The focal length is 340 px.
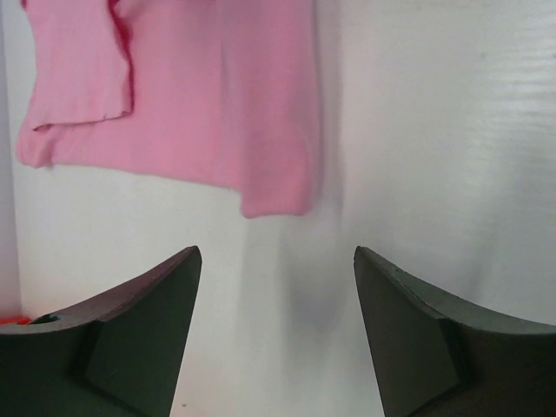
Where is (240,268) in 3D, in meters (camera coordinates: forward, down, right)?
(0.231, 0.035, -0.028)

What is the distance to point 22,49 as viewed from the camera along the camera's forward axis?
17.02 inches

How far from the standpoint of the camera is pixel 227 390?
254mm

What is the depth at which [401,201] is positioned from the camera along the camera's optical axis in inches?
6.14

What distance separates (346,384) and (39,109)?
0.425 meters

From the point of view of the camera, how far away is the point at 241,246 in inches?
8.95

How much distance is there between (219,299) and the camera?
0.818 feet

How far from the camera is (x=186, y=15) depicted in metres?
0.221

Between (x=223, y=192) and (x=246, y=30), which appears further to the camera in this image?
(x=223, y=192)

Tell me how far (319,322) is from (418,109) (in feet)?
0.406

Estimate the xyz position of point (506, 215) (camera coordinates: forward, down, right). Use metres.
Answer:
(0.131, -0.001, 0.088)

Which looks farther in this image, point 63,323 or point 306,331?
point 306,331

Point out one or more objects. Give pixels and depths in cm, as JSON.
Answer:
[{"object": "t-shirt", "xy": [217, 104], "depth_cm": 21.6}]

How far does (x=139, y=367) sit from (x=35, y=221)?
0.517m

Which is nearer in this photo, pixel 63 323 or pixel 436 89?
pixel 63 323

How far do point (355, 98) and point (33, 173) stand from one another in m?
0.492

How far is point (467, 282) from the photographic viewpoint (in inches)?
5.61

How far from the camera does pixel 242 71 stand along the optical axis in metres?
0.176
